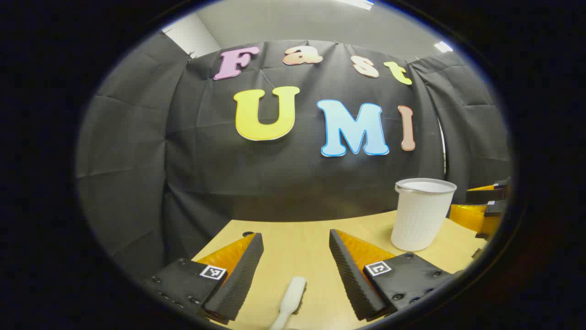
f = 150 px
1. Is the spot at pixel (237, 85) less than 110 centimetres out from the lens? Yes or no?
Yes.
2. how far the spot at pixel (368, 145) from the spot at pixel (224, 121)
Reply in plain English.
Approximately 88.2 centimetres.
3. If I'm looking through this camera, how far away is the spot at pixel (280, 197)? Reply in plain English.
Close to 75.5 centimetres.
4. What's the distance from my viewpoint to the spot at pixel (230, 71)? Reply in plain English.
The depth is 81.9 centimetres.
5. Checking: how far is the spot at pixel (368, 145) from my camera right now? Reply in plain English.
The depth is 77.3 centimetres.
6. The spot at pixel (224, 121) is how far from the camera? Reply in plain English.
It's about 77.9 centimetres away.
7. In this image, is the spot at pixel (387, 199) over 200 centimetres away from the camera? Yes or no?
No.
